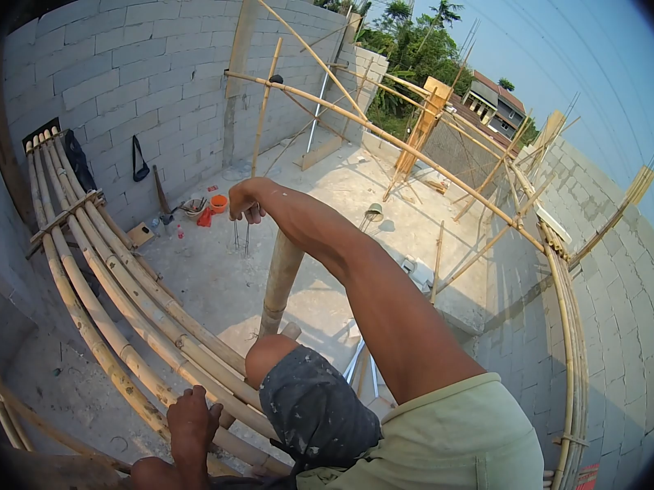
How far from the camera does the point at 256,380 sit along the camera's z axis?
0.33 m

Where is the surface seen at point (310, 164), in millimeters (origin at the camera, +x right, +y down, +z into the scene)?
(-286, -1392, 4226)

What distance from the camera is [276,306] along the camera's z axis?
1.915ft

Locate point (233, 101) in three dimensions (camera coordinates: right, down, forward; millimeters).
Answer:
(-1265, -1922, 2819)

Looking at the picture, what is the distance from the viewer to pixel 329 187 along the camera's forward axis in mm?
4057

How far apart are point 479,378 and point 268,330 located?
2.127ft

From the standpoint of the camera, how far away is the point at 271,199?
40.3 cm

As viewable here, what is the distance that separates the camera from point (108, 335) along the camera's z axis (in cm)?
54.6

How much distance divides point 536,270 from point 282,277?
335.8 centimetres

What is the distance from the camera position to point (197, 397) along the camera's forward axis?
324mm

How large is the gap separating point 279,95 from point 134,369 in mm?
4126

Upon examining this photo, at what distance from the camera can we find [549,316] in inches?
71.37

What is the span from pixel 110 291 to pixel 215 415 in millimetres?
678

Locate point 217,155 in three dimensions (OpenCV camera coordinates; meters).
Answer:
(-1.588, -1.299, 3.248)

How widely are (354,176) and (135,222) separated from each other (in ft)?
12.17

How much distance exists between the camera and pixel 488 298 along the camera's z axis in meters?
3.32

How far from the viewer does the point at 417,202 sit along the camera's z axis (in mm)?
4592
